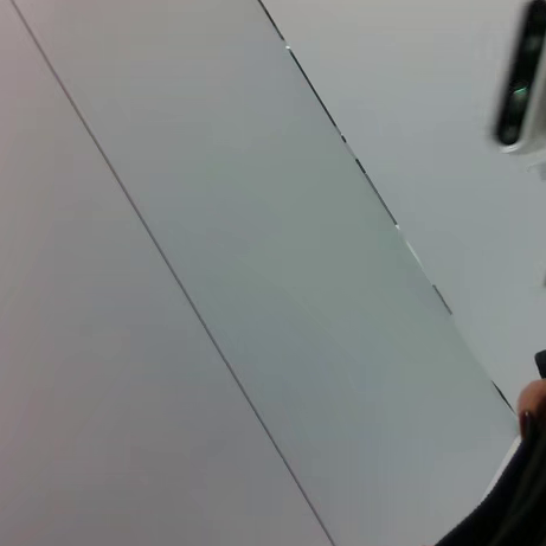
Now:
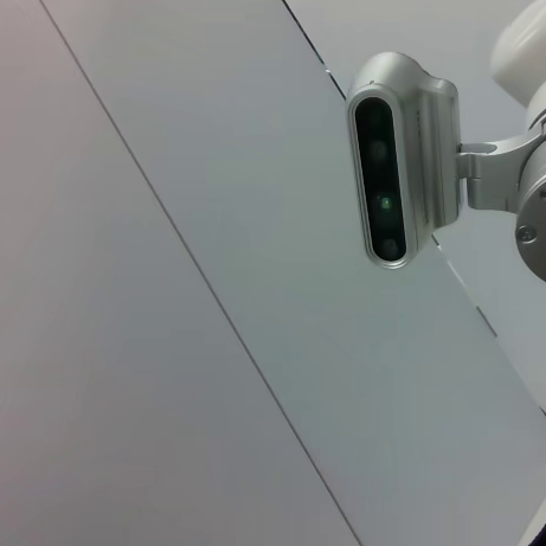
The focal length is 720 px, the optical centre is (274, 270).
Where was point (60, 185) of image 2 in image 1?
[15, 161]
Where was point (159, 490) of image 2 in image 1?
[118, 470]
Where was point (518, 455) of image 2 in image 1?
[471, 430]
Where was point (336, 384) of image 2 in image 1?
[296, 363]
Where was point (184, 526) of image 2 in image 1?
[143, 505]
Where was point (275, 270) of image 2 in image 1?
[235, 249]
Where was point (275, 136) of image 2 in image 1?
[235, 114]
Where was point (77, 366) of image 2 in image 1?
[33, 346]
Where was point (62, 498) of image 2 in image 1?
[18, 479]
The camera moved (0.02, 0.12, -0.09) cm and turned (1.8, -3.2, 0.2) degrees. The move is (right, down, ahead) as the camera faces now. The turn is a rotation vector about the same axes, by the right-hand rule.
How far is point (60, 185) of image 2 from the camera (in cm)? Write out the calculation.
Match in image 1: (15, 161)
Lens distortion: small
With the camera's turn undone = (15, 161) rotated by (-1.8, 3.2, -0.2) degrees = (60, 187)
Disparity in y = 187 − 185 = 2 px, too small to triangulate
Estimated depth ≈ 52.8 cm
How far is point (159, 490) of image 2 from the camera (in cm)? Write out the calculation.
Match in image 1: (118, 470)
Lens distortion: small
With the camera's turn undone = (118, 470) rotated by (-1.8, 3.2, -0.2) degrees = (159, 493)
Disparity in y = 493 − 490 = 3 px, too small to triangulate
Estimated depth ≈ 47.7 cm
